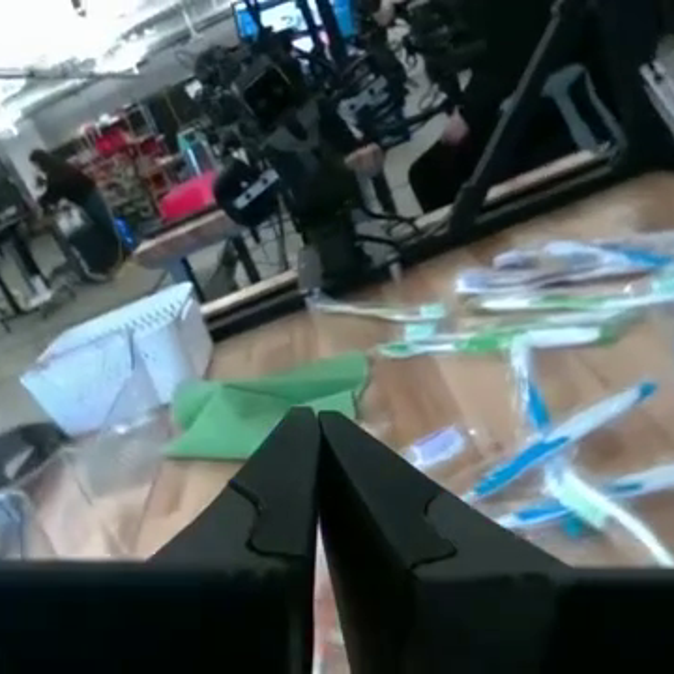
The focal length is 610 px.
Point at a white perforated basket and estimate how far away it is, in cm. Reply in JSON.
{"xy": [150, 336], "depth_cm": 63.0}
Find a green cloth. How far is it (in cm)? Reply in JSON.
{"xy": [229, 412], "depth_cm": 51.9}
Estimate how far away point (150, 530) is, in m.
0.475
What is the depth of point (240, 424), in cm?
50.4
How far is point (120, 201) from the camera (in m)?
5.460
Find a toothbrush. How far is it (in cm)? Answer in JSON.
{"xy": [553, 440], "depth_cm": 35.8}
